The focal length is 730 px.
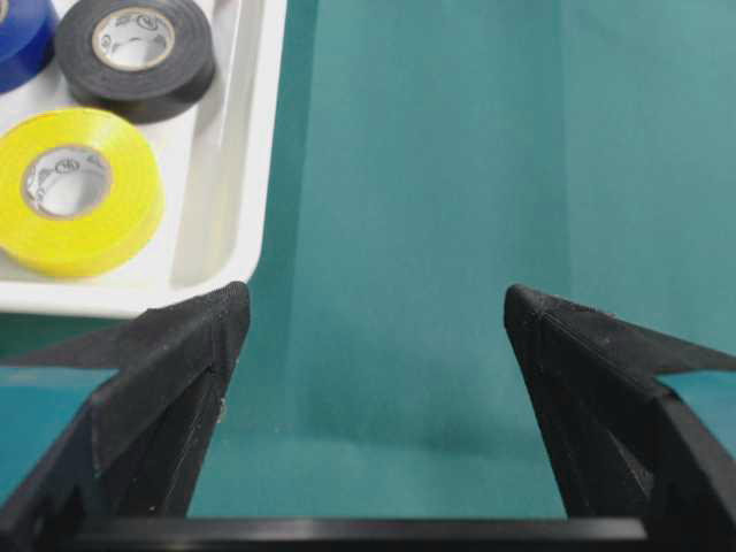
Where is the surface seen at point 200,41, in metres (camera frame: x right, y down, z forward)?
(-0.073, -0.108, 0.343)

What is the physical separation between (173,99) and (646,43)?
9.76 inches

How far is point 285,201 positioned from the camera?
0.333 meters

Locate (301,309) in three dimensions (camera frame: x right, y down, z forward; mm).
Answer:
(-23, 16, 311)

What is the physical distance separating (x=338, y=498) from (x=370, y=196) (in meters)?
0.135

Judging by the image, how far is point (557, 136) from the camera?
0.359 metres

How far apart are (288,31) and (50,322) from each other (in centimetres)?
18.5

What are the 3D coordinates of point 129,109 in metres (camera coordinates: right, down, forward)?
(-0.103, -0.074, 0.333)

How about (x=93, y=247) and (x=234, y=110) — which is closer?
(x=93, y=247)

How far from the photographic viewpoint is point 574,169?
351mm

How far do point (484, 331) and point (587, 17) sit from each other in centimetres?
19.4

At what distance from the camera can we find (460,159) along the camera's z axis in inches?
13.77

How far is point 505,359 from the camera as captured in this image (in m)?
0.308

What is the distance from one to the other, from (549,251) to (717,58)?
158mm

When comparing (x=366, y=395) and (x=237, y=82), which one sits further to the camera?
(x=237, y=82)

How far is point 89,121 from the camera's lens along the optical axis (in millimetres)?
320

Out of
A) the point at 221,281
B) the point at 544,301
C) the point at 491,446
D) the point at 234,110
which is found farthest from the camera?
the point at 234,110

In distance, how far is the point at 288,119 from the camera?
35.2 cm

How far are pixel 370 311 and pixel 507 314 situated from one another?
15.3 centimetres

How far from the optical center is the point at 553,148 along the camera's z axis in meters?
0.356

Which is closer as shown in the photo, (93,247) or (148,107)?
(93,247)

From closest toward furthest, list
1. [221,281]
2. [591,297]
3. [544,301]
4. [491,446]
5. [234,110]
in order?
1. [544,301]
2. [221,281]
3. [491,446]
4. [591,297]
5. [234,110]

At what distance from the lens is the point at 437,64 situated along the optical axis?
37.3 cm
